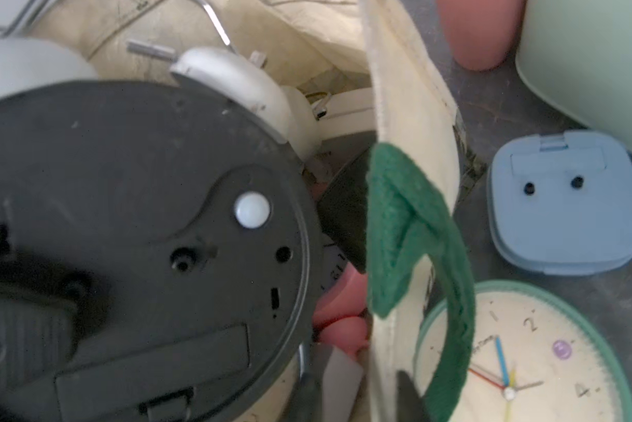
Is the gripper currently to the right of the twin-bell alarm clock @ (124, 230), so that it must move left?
yes
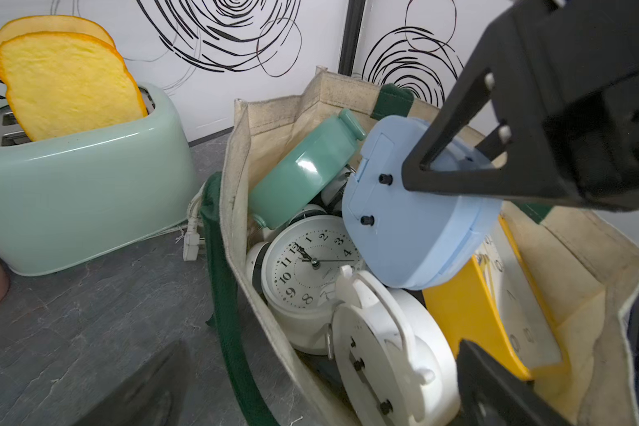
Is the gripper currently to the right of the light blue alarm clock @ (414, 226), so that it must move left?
no
